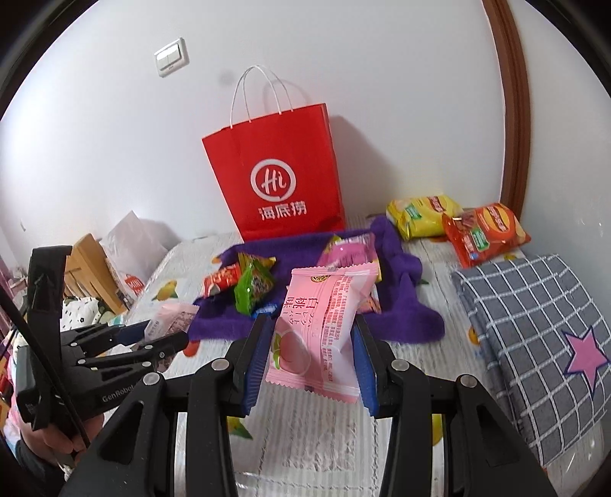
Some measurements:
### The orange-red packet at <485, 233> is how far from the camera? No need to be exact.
roughly 337mm

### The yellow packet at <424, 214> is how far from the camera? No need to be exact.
roughly 422mm

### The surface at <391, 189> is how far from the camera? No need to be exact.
roughly 518mm

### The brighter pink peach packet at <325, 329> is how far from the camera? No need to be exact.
roughly 110mm

